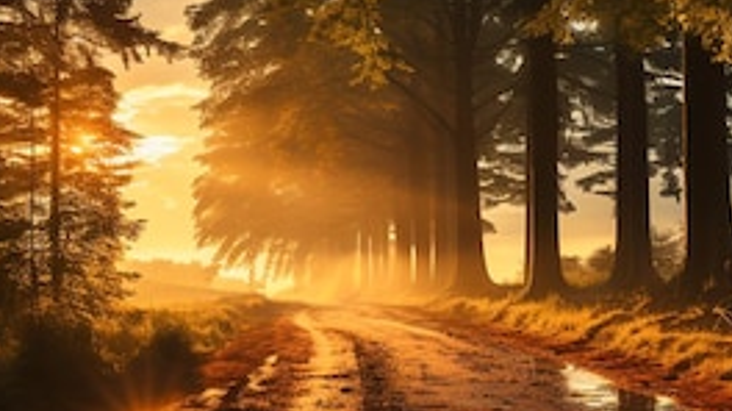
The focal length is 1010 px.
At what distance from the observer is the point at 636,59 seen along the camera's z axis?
1008 inches

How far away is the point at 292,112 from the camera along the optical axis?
32709mm

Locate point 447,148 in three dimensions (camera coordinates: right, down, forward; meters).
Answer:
(3.59, -2.44, 43.73)

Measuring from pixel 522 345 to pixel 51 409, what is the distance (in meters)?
8.68

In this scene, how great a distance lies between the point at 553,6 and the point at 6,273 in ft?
31.2

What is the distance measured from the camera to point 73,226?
16585mm

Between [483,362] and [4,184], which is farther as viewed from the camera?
[4,184]

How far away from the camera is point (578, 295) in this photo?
25.7m

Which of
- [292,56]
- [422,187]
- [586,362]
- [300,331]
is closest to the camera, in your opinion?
[586,362]

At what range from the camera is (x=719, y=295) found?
18.0 m

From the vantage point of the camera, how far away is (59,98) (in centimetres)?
2038

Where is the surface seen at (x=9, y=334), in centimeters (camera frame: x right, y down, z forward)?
(-508, 187, 1518)

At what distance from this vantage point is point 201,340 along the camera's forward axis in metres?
21.1

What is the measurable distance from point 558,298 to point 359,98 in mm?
14922

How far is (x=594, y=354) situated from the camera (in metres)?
16.1

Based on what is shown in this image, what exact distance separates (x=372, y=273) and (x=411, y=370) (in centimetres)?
5468

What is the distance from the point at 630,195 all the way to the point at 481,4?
10.5m

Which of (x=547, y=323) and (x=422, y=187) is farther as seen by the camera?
(x=422, y=187)

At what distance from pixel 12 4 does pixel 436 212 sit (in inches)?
985

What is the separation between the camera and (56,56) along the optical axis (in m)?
20.6

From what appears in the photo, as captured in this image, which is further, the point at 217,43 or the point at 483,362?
the point at 217,43

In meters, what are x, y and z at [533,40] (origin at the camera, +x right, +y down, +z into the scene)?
(4.68, -4.57, 27.96)

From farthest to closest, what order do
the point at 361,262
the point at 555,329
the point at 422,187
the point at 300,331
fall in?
the point at 361,262 > the point at 422,187 > the point at 300,331 > the point at 555,329
